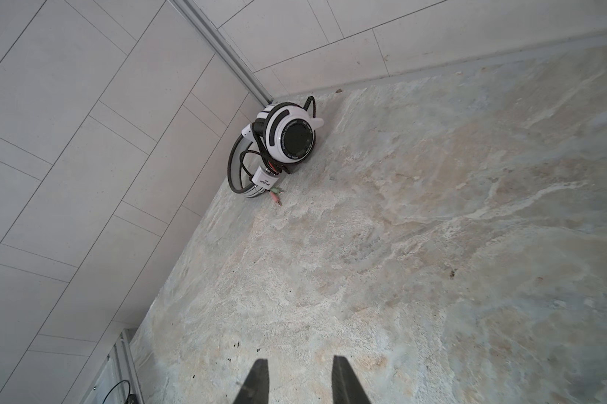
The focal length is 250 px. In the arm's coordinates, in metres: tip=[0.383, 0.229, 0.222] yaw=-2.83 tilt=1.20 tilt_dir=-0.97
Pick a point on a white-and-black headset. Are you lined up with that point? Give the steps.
White-and-black headset: pixel (281, 130)
Spot straight below the gripper: (426, 402)
Offset right in the picture ≈ -0.105 m
Offset up in the picture ≈ 0.369 m
Picture right, in the arm's axes = (cos(yaw), sin(yaw)) = (cos(-2.83), sin(-2.83)) = (-0.952, -0.307)
Picture up, in the arm's axes = (-sin(yaw), cos(yaw)) = (0.307, -0.952)
Move = offset right × picture right + offset up × picture up = -0.105 × (-0.952, -0.307) + 0.369 × (0.307, -0.952) = (0.213, -0.319) m
Target = tip + move = (0.383, 0.229) + (0.213, -0.319) = (0.596, -0.090) m
Distance to move = √(0.213² + (-0.319)²) = 0.384 m
Lined up (within 0.02 m)? 0.384 ≥ 0.02, so no
